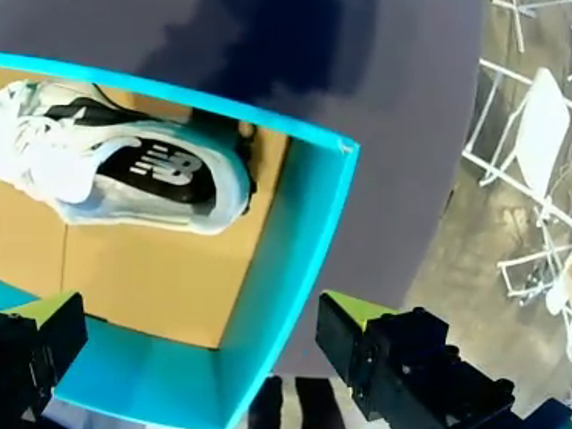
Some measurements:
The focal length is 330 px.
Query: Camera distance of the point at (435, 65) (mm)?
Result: Around 340 mm.
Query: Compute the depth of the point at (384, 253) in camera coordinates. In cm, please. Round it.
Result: Its depth is about 41 cm.
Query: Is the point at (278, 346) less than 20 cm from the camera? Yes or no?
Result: no
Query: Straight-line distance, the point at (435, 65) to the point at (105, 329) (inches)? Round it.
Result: I get 20 in.
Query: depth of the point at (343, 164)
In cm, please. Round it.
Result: I'd estimate 20 cm.
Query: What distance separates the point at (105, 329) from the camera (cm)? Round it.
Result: The depth is 34 cm.
